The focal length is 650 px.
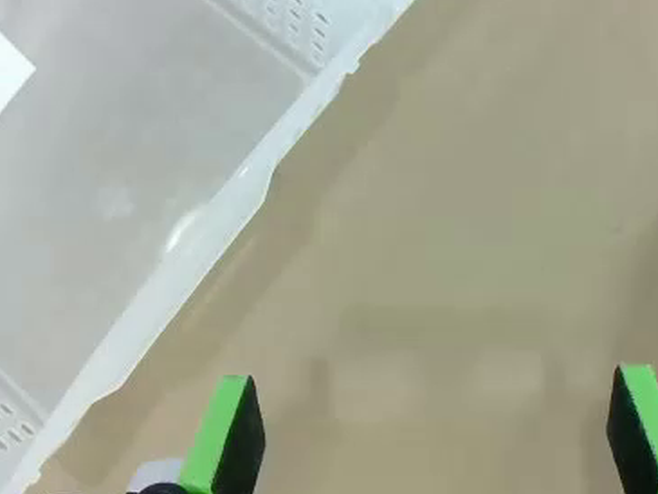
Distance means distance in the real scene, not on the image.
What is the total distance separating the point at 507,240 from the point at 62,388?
7.71 inches

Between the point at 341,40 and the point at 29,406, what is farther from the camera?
the point at 29,406

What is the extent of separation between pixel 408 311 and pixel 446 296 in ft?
0.054

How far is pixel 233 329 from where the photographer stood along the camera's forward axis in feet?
0.856

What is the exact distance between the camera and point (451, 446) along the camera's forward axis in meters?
0.259

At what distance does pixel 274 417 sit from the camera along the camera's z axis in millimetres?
259

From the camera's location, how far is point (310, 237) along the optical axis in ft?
0.866

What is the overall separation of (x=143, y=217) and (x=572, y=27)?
0.674 feet

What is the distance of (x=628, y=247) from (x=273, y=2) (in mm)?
181

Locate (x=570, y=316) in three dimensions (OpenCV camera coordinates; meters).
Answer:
(0.101, 0.030, 0.263)

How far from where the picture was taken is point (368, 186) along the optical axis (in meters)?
0.266

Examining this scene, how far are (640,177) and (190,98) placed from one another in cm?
19.9

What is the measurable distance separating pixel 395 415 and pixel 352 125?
0.393ft

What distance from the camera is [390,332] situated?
0.262 meters

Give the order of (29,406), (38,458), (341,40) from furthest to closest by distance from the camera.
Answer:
(29,406) > (341,40) > (38,458)

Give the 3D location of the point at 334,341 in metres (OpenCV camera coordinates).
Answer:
(0.002, 0.038, 0.261)

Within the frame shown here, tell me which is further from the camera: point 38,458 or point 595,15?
point 595,15

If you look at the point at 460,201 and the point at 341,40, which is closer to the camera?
the point at 341,40

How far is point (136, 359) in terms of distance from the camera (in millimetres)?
192

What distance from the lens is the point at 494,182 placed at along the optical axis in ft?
0.874

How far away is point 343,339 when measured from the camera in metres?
0.261

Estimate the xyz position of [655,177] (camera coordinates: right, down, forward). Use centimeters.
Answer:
(14.6, -3.0, 26.8)

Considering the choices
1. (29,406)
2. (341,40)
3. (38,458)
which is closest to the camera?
(38,458)
